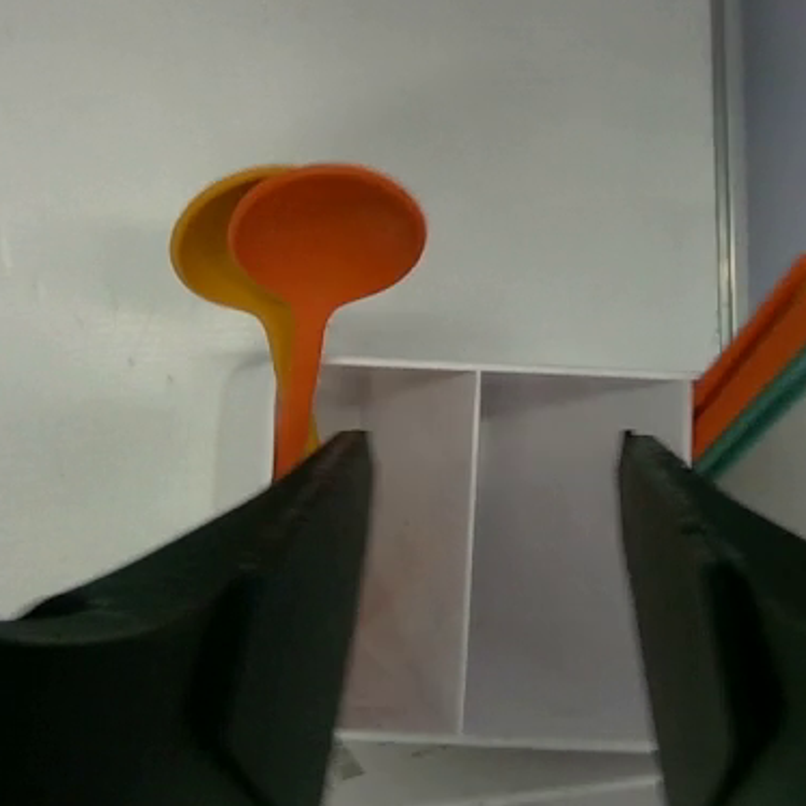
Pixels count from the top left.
- Would the fingertips overshoot the orange spoon at pixel (328, 233) if the gripper advanced 0.029 meters?
- No.
- From the orange spoon at pixel (328, 233) to the yellow-orange spoon at pixel (207, 270): what is the 3D move in camera-relative left/right, up/down and forward/back?
- Left 0.026 meters; down 0.007 meters; forward 0.003 meters.
